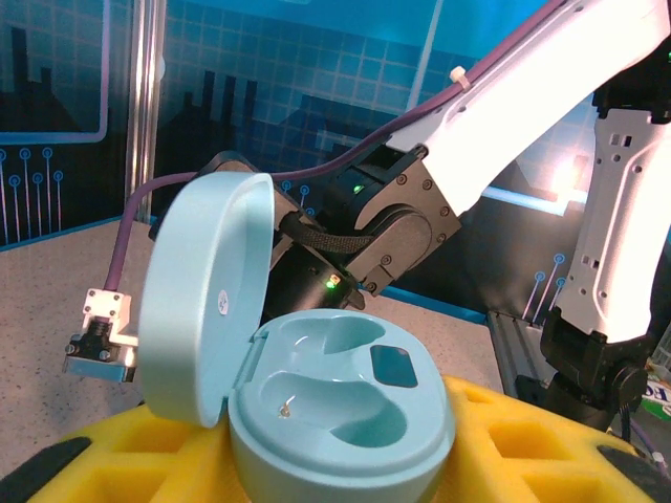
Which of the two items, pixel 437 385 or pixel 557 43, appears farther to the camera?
pixel 557 43

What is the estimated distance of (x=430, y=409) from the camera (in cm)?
6.7

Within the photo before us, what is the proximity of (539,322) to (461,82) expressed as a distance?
1.975ft

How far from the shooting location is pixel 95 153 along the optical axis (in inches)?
28.75

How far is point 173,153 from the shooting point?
0.815m

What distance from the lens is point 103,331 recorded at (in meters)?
0.233

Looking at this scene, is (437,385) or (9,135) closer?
(437,385)

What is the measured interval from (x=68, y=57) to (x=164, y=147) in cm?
22.0

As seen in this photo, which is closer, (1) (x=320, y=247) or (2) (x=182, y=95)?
(1) (x=320, y=247)

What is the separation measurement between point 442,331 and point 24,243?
0.666 meters

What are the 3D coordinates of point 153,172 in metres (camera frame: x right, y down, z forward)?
(-0.373, -0.161, 0.834)

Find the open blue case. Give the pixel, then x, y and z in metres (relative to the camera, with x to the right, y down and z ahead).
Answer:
[315, 383], at (-0.004, 0.024, 0.074)

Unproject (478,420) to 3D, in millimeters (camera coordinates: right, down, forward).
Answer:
(24, 28, 67)

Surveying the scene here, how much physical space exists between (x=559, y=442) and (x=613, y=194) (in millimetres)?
339

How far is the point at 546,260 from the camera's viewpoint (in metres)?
0.697

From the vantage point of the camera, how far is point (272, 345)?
83mm

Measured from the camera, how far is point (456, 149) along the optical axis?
9.54 inches

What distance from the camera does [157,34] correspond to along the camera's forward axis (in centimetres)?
74.1
